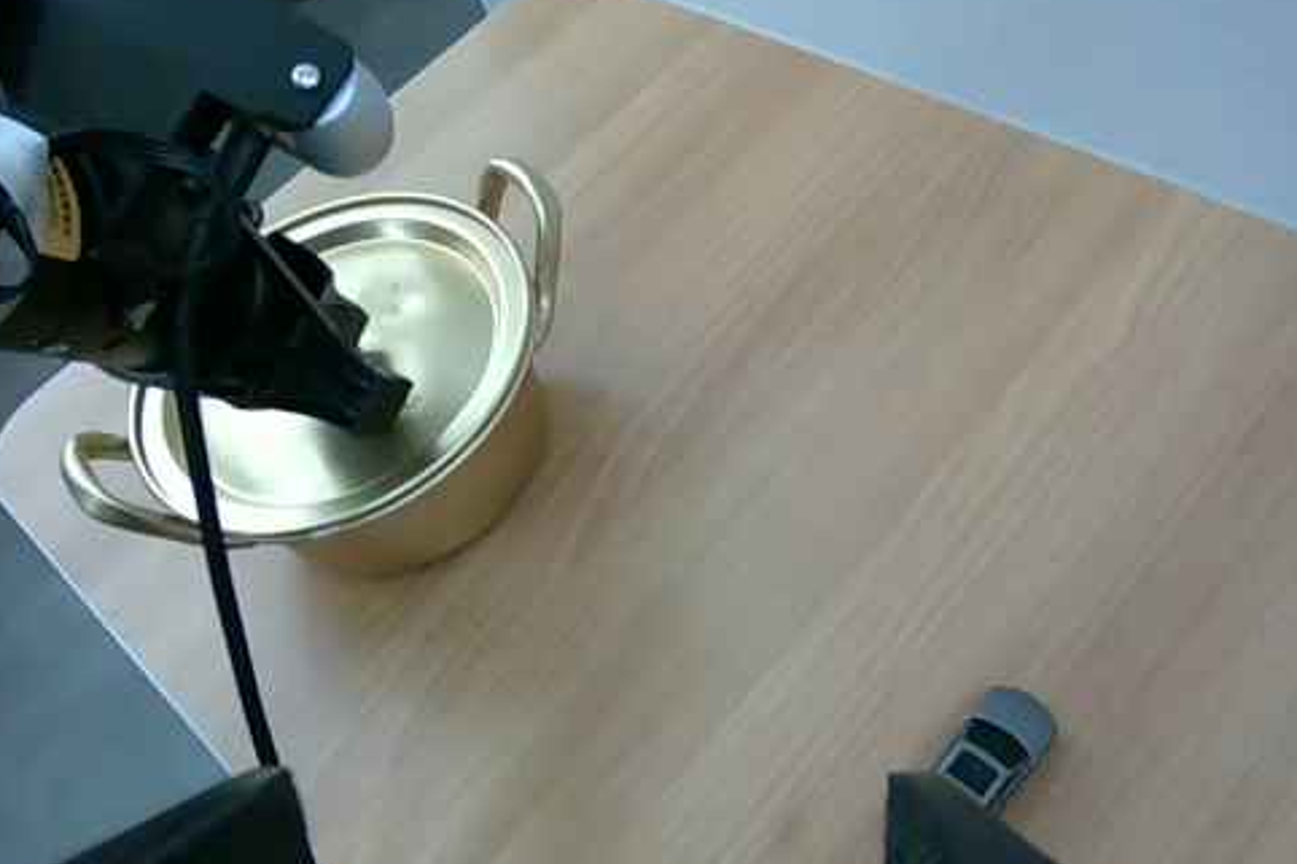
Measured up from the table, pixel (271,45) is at 9 inches.
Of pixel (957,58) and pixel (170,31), pixel (170,31) is higher.
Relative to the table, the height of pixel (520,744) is 0 inches.
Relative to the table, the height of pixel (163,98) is 9 inches.
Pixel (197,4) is 9 inches above the table.
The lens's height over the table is 14 inches.
